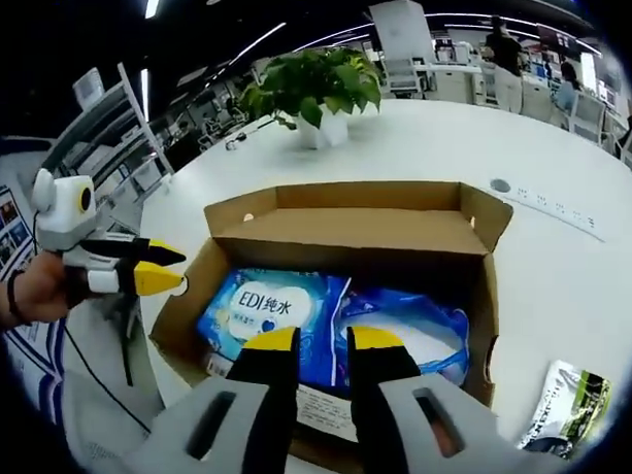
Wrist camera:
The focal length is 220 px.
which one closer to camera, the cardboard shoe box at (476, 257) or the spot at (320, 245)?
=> That's the cardboard shoe box at (476, 257).
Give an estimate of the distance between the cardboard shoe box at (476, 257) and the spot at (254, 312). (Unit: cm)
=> roughly 21.0 centimeters
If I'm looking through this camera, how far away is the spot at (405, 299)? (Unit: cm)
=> The depth is 14.4 centimeters.
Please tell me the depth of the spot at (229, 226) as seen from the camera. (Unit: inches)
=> Approximately 11.1 inches.
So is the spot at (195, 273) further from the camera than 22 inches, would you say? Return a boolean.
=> False
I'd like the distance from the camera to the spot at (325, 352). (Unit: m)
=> 0.151 meters or so.
